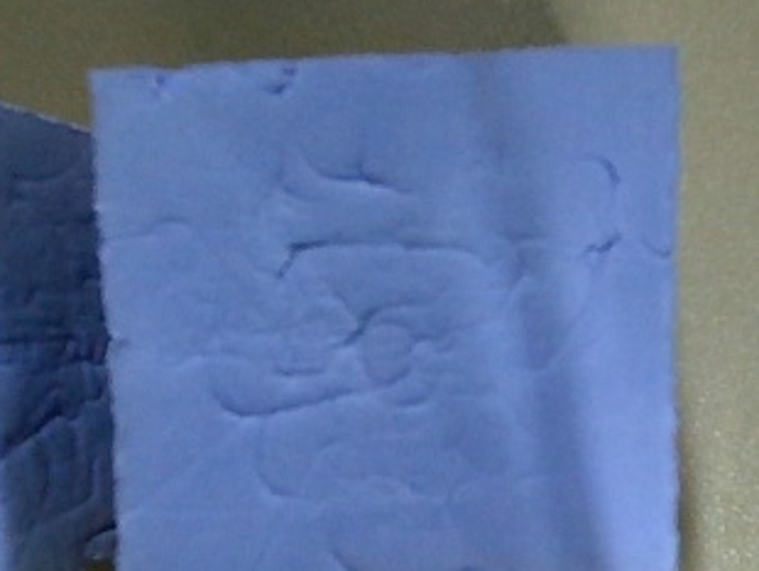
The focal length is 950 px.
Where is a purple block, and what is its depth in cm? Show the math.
Location: (390, 270)
Endpoints: (113, 342), (673, 313)
Apparent span = √((673 - 113)² + (342 - 313)²) = 561 px
Real span ≈ 5.9 cm
Distance from the camera = focal length · real span / apparent span = 950 · 5.9 / 561 = 10.0 cm
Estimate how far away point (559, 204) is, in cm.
10.0
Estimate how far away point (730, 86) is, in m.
0.16
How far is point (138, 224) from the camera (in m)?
0.10
